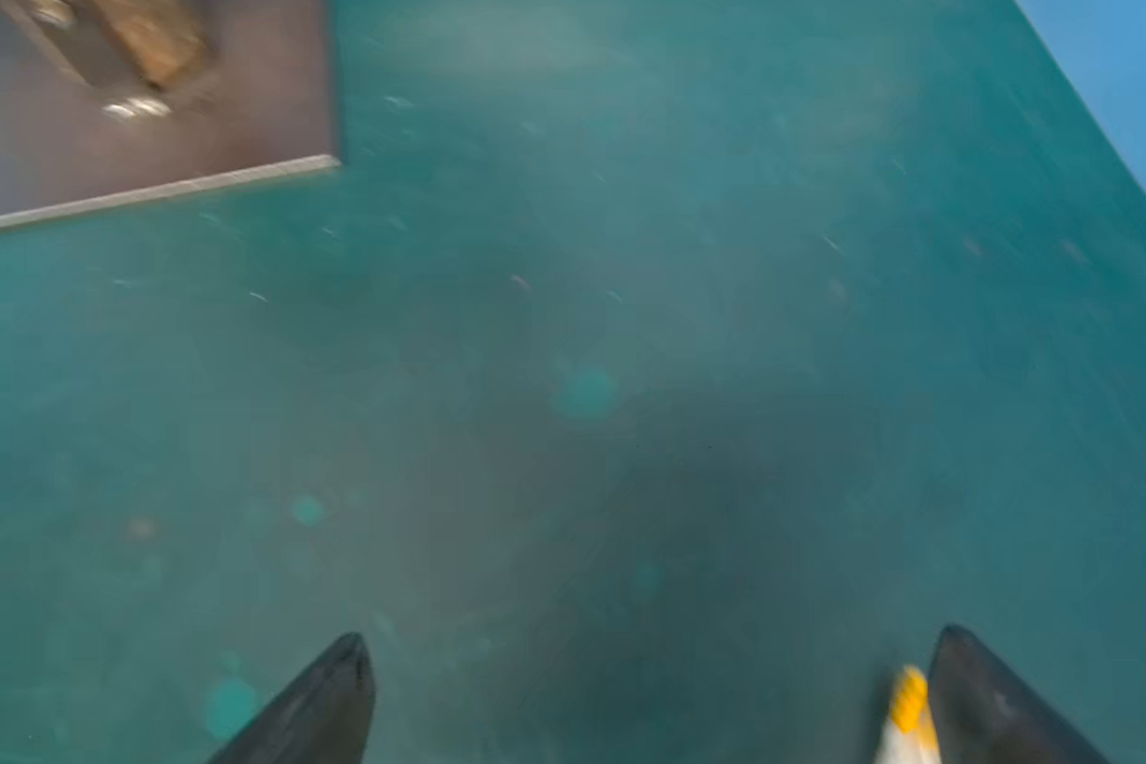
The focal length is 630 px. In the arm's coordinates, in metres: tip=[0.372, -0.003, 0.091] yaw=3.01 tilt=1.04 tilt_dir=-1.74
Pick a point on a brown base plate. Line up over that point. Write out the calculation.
Brown base plate: at (247, 78)
Where the gripper would land: (618, 721)
Offset right in the picture: about -0.164 m
Offset up in the picture: about 0.218 m
Picture right, in the arm's axes = (cos(yaw), sin(yaw)) = (cos(3.01), sin(3.01)) = (-0.991, 0.131)
Picture up, in the arm's axes = (-sin(yaw), cos(yaw)) = (-0.131, -0.991)
Move = offset right * picture right + offset up * picture up = -0.164 * (-0.991, 0.131) + 0.218 * (-0.131, -0.991) = (0.134, -0.238) m
Target = tip + move = (0.372, -0.003) + (0.134, -0.238) = (0.506, -0.241) m
Distance to move = sqrt(0.134^2 + (-0.238)^2) = 0.273 m
Lined up before the move (within 0.02 m)? 0.273 >= 0.02, so no
